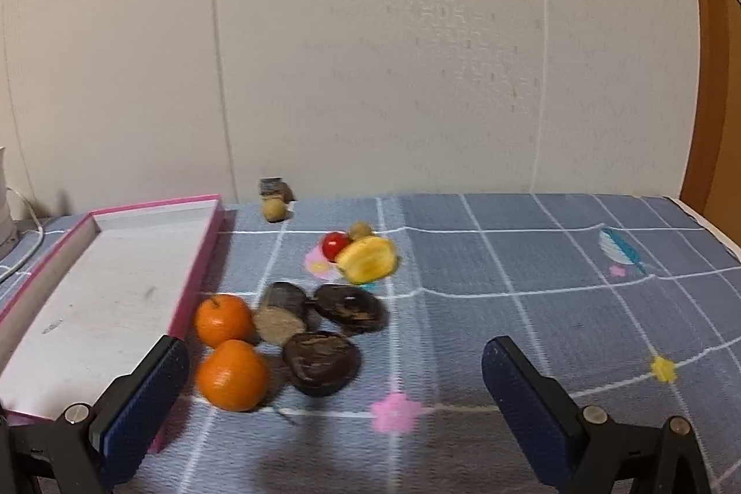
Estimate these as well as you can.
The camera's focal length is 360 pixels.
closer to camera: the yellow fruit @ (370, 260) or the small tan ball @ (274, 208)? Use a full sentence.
Between the yellow fruit @ (370, 260) and the small tan ball @ (274, 208), the one that comes first in depth is the yellow fruit.
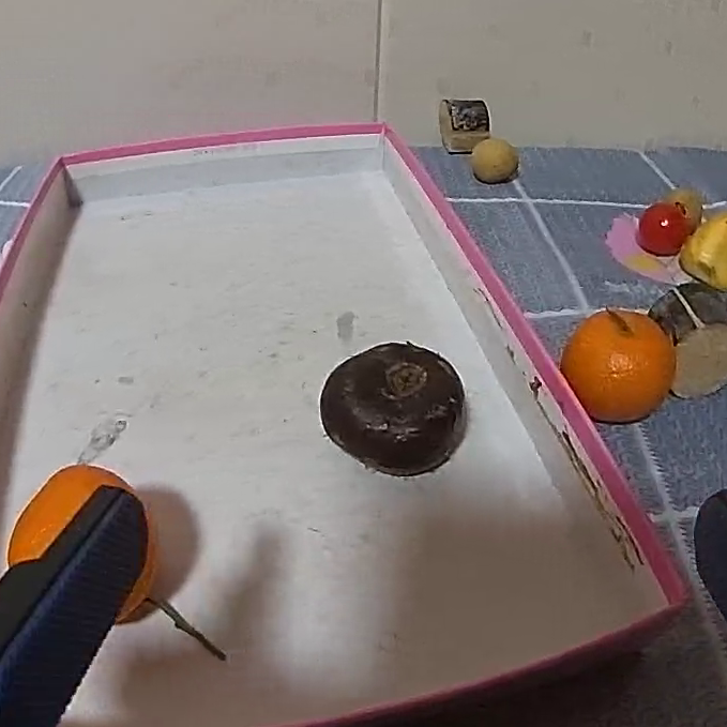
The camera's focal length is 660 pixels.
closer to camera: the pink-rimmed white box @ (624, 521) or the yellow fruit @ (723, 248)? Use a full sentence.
Between the pink-rimmed white box @ (624, 521) and the yellow fruit @ (723, 248), the one that comes first in depth is the pink-rimmed white box.
